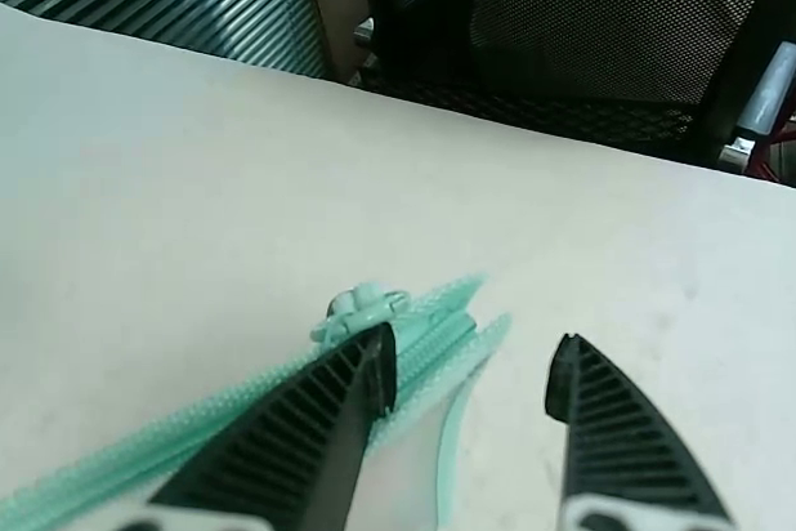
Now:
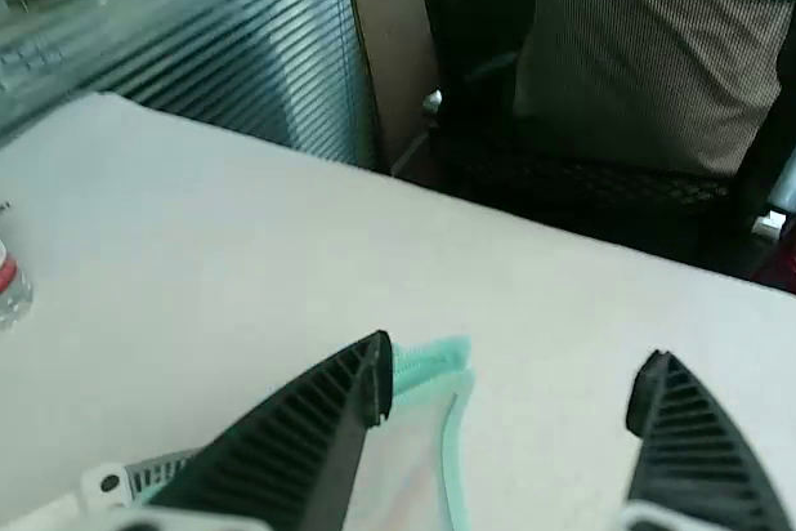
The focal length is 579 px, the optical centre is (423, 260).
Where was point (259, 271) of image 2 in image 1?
[152, 115]
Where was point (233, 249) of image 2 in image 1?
[116, 88]
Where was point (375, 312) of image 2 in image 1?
[311, 161]
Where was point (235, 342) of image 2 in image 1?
[126, 210]
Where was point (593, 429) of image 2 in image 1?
[595, 292]
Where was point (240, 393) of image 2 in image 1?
[137, 276]
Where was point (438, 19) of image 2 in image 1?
out of view
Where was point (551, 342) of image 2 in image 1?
[541, 186]
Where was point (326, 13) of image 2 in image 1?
out of view
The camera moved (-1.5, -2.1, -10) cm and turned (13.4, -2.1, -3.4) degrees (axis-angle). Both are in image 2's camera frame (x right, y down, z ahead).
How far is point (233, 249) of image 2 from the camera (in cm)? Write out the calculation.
In image 1: (116, 88)
Lens distortion: small
Corrected for the turn = (116, 88) rotated by (-13.4, 2.1, 3.4) degrees = (161, 214)
Disparity in x = 161 − 233 = -72 px
Pixels from centre = 161 − 423 = -262 px
Depth = (focal length × move right − pixels from centre × move ahead) ÷ disparity = (579 × (-1.5) − (-262) × (-10)) ÷ (-72) = (-868.5 − 2620) ÷ (-72) = -3488.5 ÷ (-72) = 48.5 cm
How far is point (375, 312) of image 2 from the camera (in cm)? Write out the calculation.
In image 1: (311, 161)
Lens distortion: small
Corrected for the turn = (311, 161) rotated by (-13.4, 2.1, 3.4) degrees = (336, 292)
Disparity in x = 336 − 375 = -39 px
Pixels from centre = 336 − 423 = -87 px
Depth = (focal length × move right − pixels from centre × move ahead) ÷ disparity = (579 × (-1.5) − (-87) × (-10)) ÷ (-39) = (-868.5 − 870) ÷ (-39) = -1738.5 ÷ (-39) = 44.6 cm
